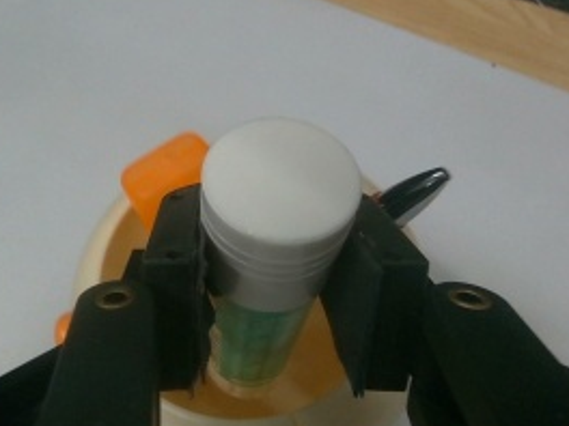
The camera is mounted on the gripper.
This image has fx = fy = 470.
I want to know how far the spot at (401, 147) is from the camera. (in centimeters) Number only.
27.0

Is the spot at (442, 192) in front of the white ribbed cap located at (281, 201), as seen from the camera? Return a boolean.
False

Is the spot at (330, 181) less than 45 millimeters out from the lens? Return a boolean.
False

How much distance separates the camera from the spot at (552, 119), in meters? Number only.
0.278

